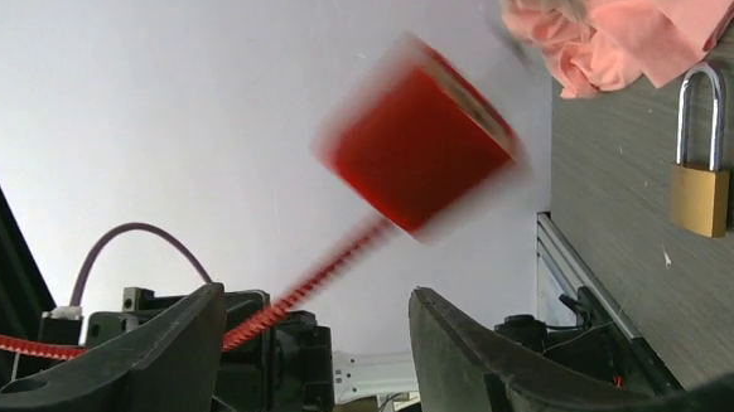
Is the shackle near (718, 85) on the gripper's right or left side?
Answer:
right
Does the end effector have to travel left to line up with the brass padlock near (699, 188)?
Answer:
nope
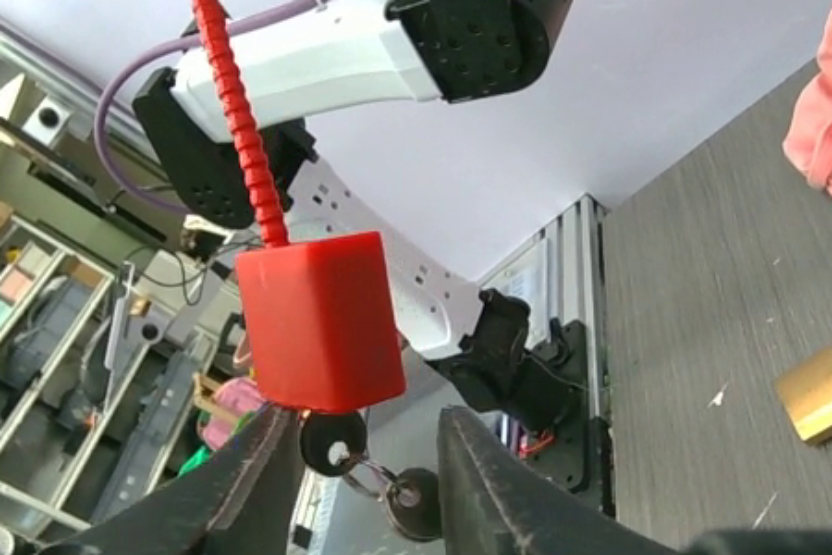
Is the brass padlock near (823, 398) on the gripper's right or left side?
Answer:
right
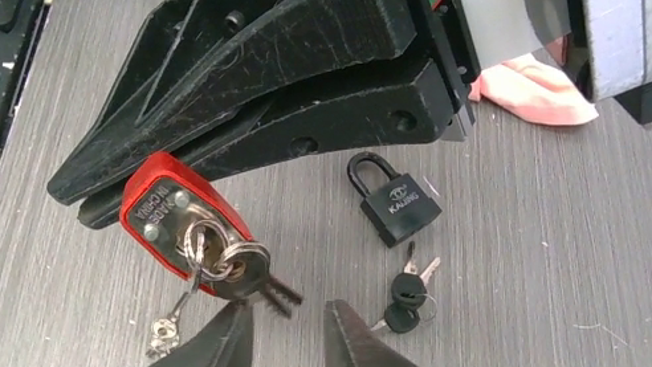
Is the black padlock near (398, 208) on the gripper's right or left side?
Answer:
right
